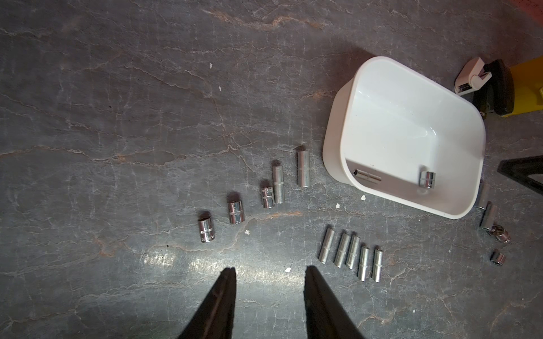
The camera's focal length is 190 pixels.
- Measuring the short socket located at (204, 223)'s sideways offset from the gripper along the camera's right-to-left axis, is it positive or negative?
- Positive.
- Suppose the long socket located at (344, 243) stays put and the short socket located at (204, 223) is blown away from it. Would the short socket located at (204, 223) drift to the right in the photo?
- No.
